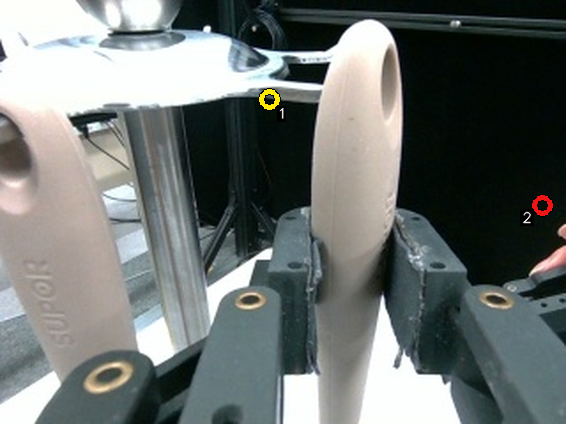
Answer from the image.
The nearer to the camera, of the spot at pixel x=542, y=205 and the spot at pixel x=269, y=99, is the spot at pixel x=542, y=205.
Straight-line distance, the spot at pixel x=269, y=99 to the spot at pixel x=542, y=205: 934 millimeters.
